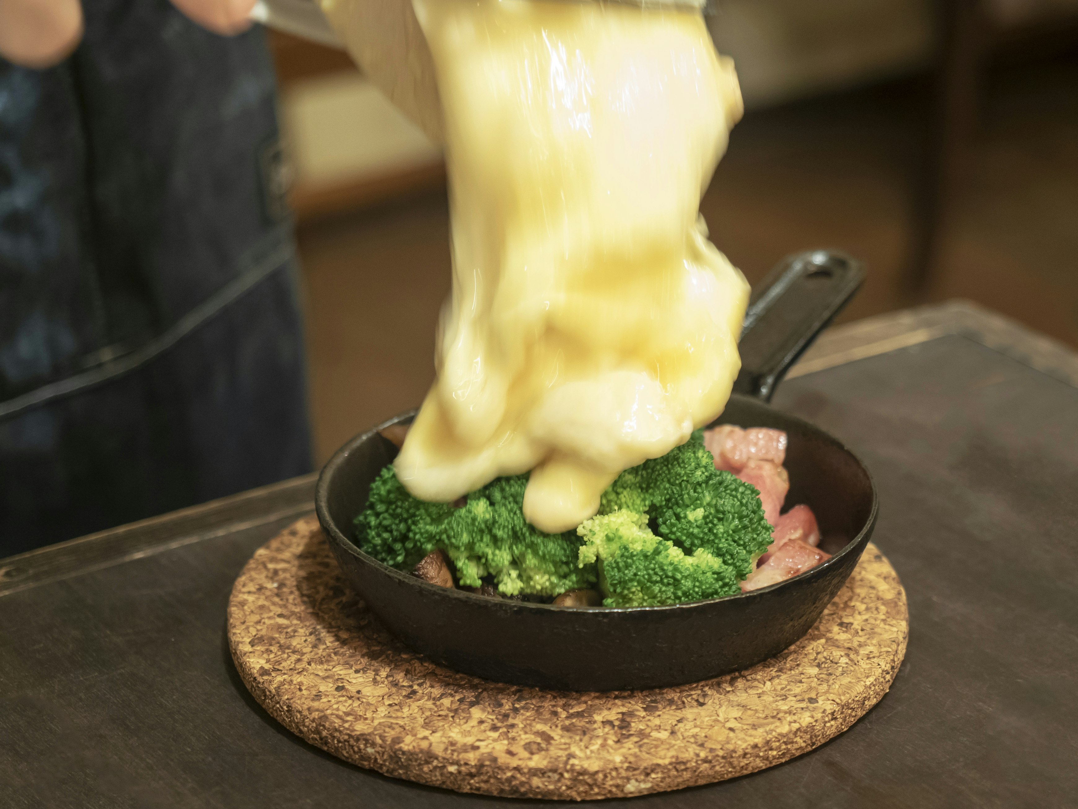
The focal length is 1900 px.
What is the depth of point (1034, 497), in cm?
63.8
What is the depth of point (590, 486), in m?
0.528
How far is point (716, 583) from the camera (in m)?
0.524
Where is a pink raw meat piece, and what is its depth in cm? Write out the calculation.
Location: (785, 564)
Endpoints: (740, 587), (817, 549)
Span in pixels = sqrt((817 - 740)^2 + (587 - 549)^2) = 86 px
Physical span ≈ 2.5 cm
Distance from the camera = focal length * physical span / span in pixels = 1900 * 2.5 / 86 = 55.2 cm
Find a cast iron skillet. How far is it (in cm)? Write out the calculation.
Location: (648, 627)
Endpoints: (410, 647), (843, 446)
Span in pixels = sqrt((843 - 410)^2 + (647 - 446)^2) = 477 px
Physical span ≈ 13.0 cm
Distance from the camera = focal length * physical span / span in pixels = 1900 * 13.0 / 477 = 51.8 cm
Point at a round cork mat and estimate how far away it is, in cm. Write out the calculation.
Location: (536, 725)
Endpoints: (242, 673), (869, 706)
Span in pixels = sqrt((869 - 242)^2 + (706 - 673)^2) = 628 px
Physical span ≈ 17.2 cm
Distance from the camera = focal length * physical span / span in pixels = 1900 * 17.2 / 628 = 52.0 cm
